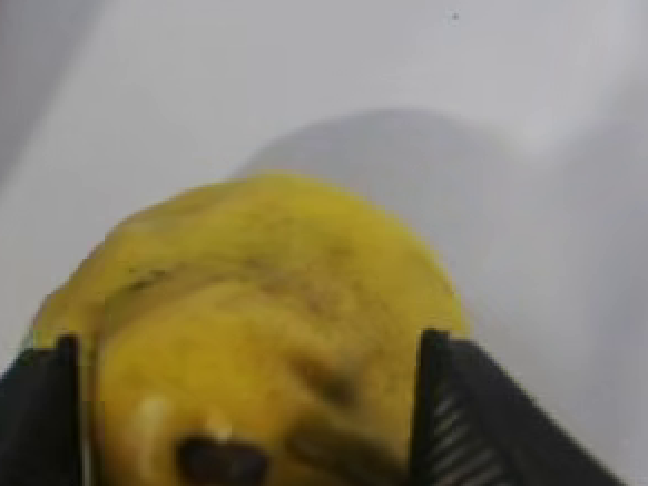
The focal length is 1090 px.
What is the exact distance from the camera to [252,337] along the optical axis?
11.1 centimetres

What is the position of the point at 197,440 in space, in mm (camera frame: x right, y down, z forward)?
(-12, 19, 104)

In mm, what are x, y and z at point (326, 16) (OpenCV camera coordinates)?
(0, -47, 225)

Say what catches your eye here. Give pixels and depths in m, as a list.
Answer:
- lumpy yellow pear (248,257): 0.133 m

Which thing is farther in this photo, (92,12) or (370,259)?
(92,12)

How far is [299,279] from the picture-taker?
0.424ft

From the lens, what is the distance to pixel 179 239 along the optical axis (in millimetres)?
141

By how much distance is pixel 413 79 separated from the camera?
21.6 cm

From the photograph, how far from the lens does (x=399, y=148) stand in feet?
0.69

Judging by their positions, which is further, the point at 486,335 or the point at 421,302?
the point at 486,335

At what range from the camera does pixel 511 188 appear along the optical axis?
0.20 meters

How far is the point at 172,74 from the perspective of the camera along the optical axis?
225 mm

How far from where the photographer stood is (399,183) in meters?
0.21

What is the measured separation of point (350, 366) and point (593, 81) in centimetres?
11.1

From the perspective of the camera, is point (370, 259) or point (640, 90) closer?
point (370, 259)

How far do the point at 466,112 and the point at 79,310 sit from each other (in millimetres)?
99

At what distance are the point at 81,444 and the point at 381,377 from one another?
0.03 metres

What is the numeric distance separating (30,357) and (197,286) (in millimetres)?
20
